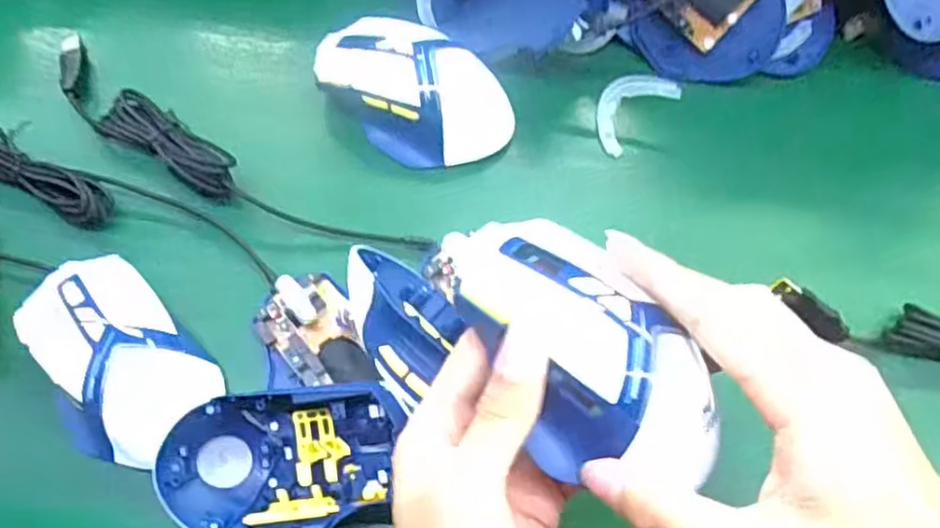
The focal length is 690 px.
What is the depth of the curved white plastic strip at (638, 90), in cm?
42.1
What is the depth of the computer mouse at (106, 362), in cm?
34.5
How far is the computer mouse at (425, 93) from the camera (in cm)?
40.0
